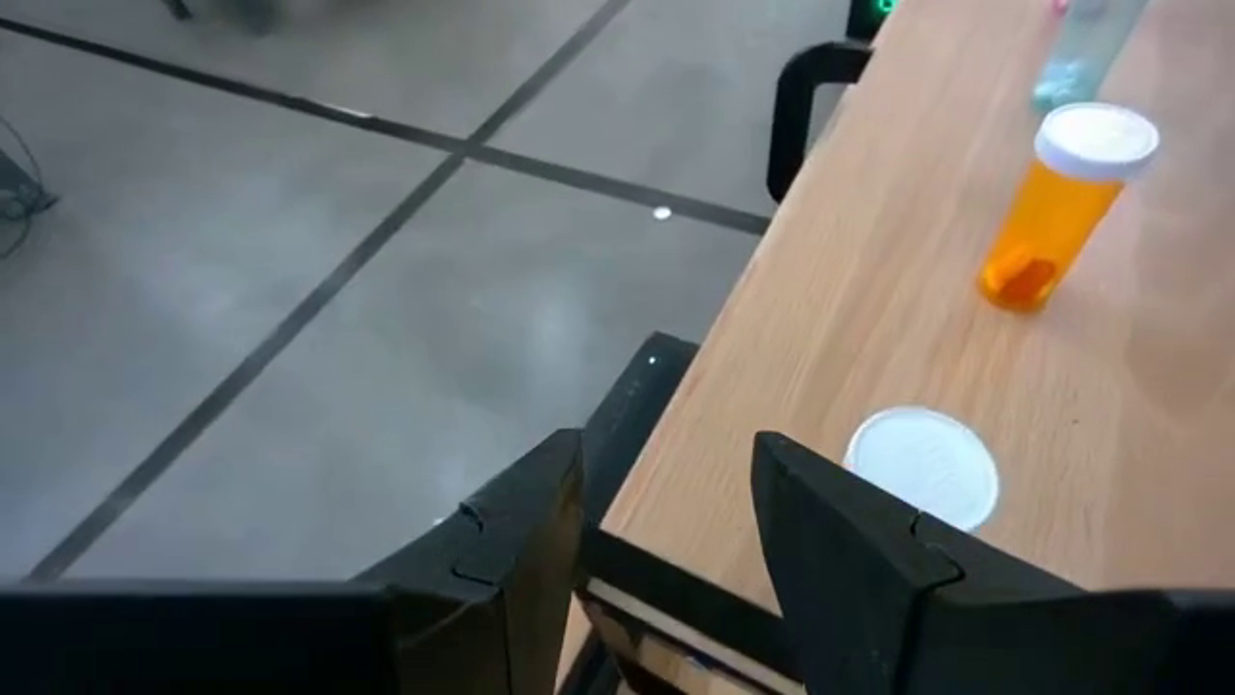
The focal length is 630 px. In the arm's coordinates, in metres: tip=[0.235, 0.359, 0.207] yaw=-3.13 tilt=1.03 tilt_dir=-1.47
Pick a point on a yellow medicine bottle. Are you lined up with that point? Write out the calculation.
Yellow medicine bottle: pixel (1095, 143)
Going straight down, the gripper lands at: (702, 590)
Offset right in the picture ≈ 0.112 m
Offset up in the picture ≈ 0.088 m
Picture right, in the arm's axes = (cos(yaw), sin(yaw)) = (cos(-3.13), sin(-3.13)) = (-1.000, -0.012)
Picture up, in the arm's axes = (-sin(yaw), cos(yaw)) = (0.012, -1.000)
Move = offset right · picture right + offset up · picture up = 0.112 · (-1.000, -0.012) + 0.088 · (0.012, -1.000) = (-0.111, -0.089) m
New position = tip + move = (0.235, 0.359) + (-0.111, -0.089) = (0.124, 0.270) m
Length of the move = √((-0.111)² + (-0.089)²) = 0.142 m
Lined up (within 0.02 m)? 0.142 ≥ 0.02, so no
